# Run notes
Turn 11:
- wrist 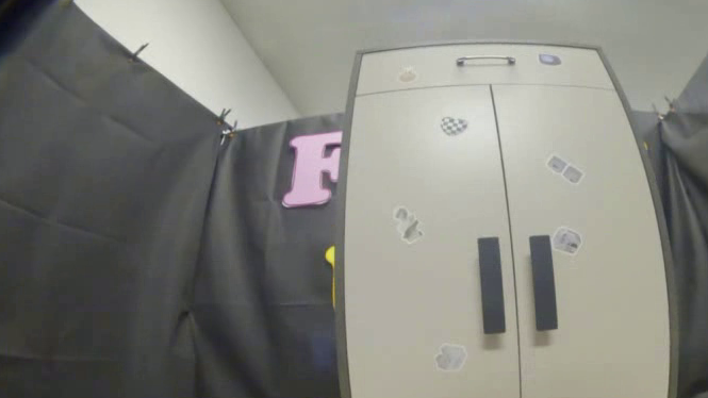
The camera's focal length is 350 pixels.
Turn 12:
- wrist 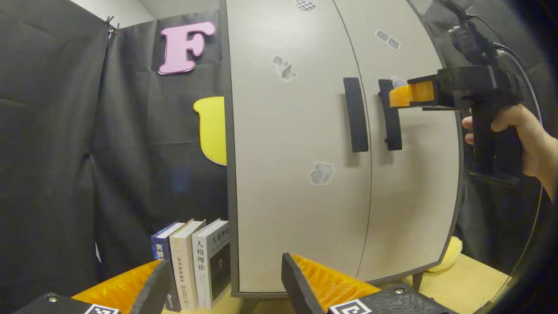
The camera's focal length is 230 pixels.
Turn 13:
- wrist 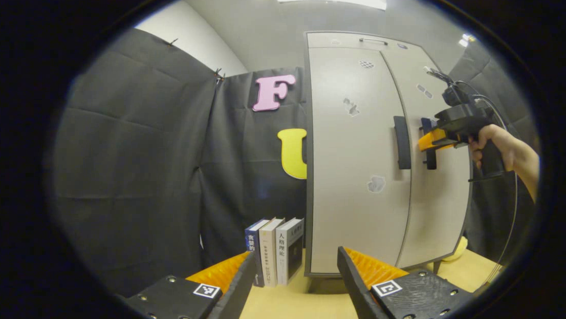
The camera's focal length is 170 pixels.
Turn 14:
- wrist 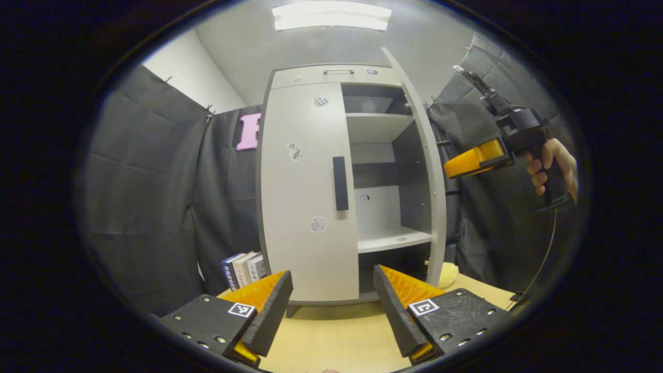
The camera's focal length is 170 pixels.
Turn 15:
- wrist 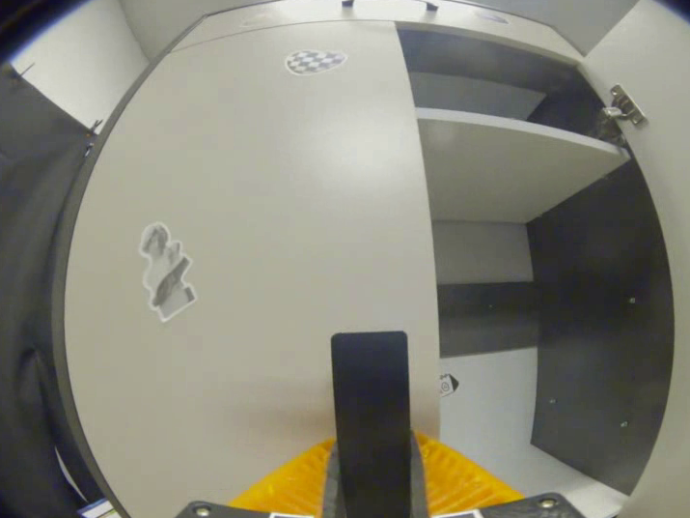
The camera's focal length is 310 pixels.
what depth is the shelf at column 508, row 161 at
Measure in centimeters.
27.4
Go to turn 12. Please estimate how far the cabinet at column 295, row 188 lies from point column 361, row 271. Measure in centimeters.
28.0
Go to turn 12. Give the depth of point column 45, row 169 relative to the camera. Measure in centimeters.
49.2
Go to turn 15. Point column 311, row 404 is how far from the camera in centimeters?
14.0
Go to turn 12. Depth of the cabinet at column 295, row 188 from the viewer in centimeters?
42.7
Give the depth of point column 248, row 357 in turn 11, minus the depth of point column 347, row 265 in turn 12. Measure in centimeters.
55.9
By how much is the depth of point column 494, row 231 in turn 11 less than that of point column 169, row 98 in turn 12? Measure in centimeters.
40.6
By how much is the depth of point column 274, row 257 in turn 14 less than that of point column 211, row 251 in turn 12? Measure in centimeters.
9.0
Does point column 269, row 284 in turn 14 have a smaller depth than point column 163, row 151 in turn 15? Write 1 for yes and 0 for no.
1
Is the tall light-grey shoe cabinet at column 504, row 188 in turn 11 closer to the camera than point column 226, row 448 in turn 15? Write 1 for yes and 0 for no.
0
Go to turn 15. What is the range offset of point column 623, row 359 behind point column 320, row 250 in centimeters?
6.6
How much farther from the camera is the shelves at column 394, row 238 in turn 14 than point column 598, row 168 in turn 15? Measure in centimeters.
24.9
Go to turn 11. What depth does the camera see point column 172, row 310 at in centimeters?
95.5
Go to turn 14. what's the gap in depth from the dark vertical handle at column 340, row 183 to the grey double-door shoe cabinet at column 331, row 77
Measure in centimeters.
8.1
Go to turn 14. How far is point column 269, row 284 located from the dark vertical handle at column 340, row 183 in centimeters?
32.6
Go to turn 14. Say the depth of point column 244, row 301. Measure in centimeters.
7.8
